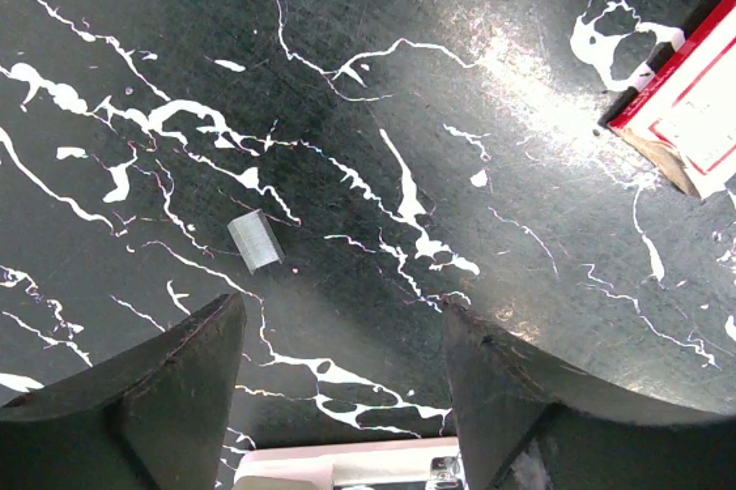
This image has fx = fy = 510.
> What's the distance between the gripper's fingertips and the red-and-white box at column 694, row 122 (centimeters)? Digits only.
12.7
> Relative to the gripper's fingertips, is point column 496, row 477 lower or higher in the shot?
lower
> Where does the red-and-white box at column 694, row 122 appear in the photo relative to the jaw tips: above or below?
above
